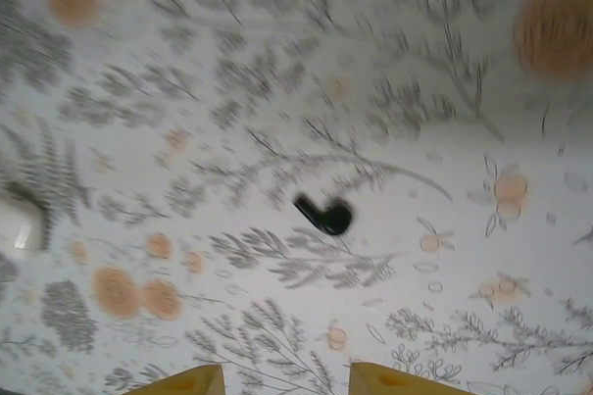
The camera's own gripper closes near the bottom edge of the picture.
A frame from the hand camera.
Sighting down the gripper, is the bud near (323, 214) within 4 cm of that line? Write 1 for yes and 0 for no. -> 1
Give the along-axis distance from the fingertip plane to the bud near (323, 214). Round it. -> around 5 in
